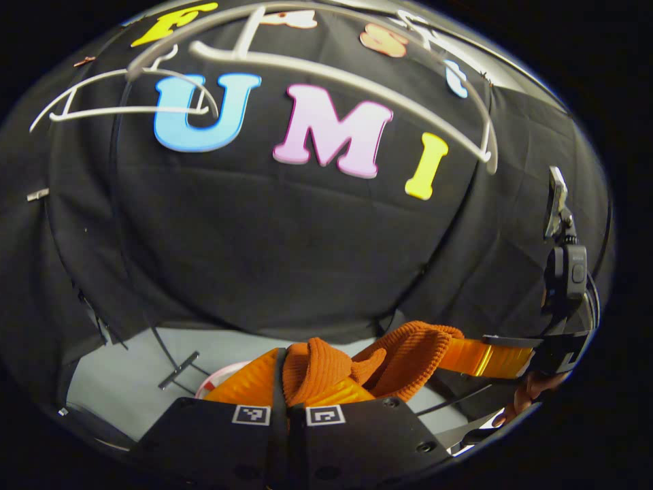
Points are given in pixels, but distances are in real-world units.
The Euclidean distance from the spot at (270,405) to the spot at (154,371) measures 121.0 centimeters.
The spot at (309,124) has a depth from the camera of 51.6 centimeters.
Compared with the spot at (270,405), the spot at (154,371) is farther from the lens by 59.5 centimeters.
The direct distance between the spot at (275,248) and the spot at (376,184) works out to 40.8 centimeters.
